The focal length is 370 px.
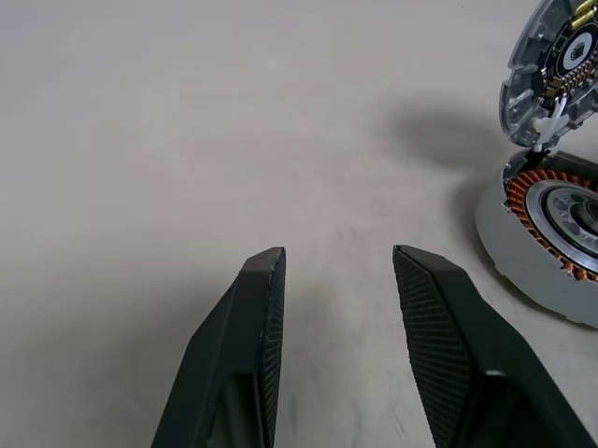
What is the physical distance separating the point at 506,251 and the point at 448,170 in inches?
2.44

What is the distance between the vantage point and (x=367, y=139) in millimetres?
194

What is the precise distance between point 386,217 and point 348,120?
0.07m

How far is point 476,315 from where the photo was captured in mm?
67

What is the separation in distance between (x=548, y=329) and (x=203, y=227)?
13.6 centimetres

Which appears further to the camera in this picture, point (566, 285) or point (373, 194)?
point (373, 194)

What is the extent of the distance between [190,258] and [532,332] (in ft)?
0.42

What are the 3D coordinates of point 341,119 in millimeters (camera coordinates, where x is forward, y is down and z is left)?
(201, -58, -23)

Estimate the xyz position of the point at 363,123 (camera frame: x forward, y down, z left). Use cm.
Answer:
(20.2, -5.7, -3.6)

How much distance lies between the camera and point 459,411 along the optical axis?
6.4 centimetres

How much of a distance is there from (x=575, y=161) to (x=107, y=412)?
20.8 centimetres

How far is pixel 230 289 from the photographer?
8.4cm

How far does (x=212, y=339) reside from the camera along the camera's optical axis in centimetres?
6.9

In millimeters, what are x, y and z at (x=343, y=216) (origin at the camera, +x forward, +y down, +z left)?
(158, -4, -19)

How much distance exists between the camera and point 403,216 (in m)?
0.16

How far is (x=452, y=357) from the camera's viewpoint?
6.6 cm

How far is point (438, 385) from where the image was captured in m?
0.07

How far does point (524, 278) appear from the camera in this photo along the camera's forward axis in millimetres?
135

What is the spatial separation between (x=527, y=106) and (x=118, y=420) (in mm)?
179

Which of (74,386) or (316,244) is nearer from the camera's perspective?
(74,386)

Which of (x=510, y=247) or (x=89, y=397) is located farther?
(x=510, y=247)
